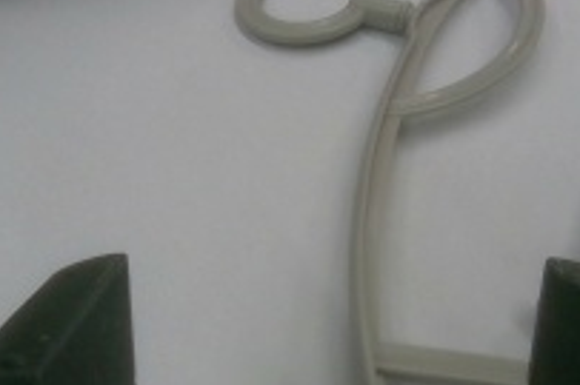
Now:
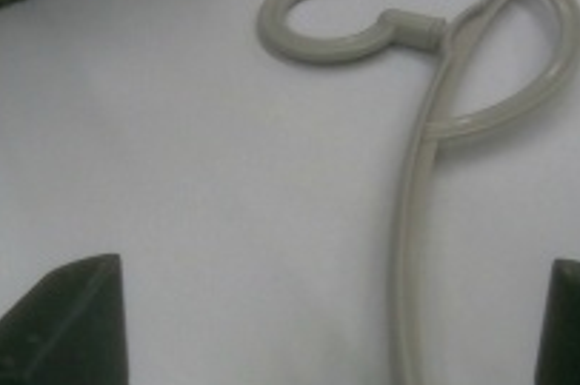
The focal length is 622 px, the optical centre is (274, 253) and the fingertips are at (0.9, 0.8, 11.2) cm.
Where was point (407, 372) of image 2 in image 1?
[364, 330]
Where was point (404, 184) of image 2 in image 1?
[368, 159]
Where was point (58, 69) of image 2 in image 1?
[45, 54]
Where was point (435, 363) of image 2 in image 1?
[391, 318]
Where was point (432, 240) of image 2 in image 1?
[394, 210]
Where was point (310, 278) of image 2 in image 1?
[279, 246]
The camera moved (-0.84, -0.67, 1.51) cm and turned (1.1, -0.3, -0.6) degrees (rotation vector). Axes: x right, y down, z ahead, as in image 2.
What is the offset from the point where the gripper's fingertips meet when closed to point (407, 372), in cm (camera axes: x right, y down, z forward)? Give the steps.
Match in image 1: (364, 330)
Lens distortion: small
Without the rotation = (364, 330) rotated by (-1.1, 0.3, 0.6) degrees = (367, 343)
Shift in x = 367 - 407 = -40 px
Pixels from centre = 367 - 274 = 93 px
Depth = (focal length * move right - pixels from centre * move ahead) / shift = (622 * (-0.84) - 93 * 1.51) / (-40) = (-522.48 - 140.43) / (-40) = -662.91 / (-40) = 16.6 cm
Right of the camera = (x - centre x) * depth / focal length = (407 - 274) * 16.6 / 622 = 3.5 cm
Down from the camera = (y - centre y) * depth / focal length = (372 - 253) * 16.6 / 622 = 3.2 cm
From the fingertips = (right, down, depth) - fingertips = (3.5, 3.2, 16.6) - (0.9, 0.8, 11.2) = (2.6, 2.4, 5.4) cm
Is that point where the fingertips would close? no
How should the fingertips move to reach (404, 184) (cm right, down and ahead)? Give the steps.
Match in image 1: (368, 159)
Lens distortion: small
Without the rotation = (368, 159) rotated by (-1.1, 0.3, 0.6) degrees = (372, 172)
Shift in x = 372 - 404 = -32 px
Pixels from centre = 372 - 274 = 98 px
Depth = (focal length * move right - pixels from centre * move ahead) / shift = (622 * (-0.84) - 98 * 1.51) / (-32) = (-522.48 - 147.98) / (-32) = -670.46 / (-32) = 21.0 cm
Right of the camera = (x - centre x) * depth / focal length = (404 - 274) * 21.0 / 622 = 4.4 cm
Down from the camera = (y - centre y) * depth / focal length = (184 - 253) * 21.0 / 622 = -2.3 cm
From the fingertips = (right, down, depth) - fingertips = (4.4, -2.3, 21.0) - (0.9, 0.8, 11.2) = (3.5, -3.1, 9.8) cm
Is that point where the fingertips would close? no
